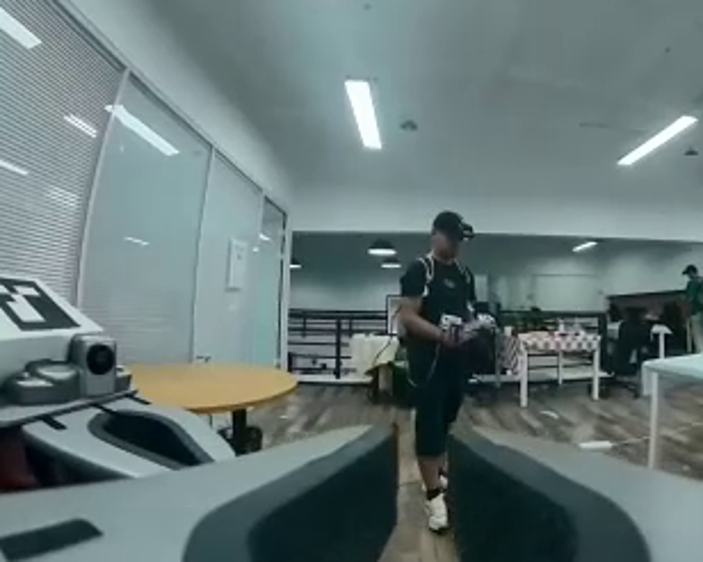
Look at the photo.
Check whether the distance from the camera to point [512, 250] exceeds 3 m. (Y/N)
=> Y
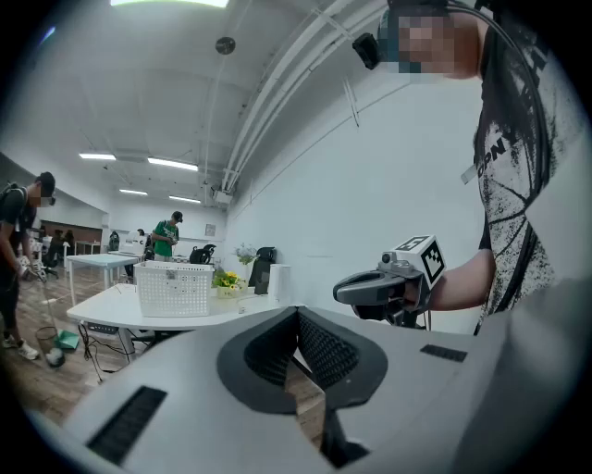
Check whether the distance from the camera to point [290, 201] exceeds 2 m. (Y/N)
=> N
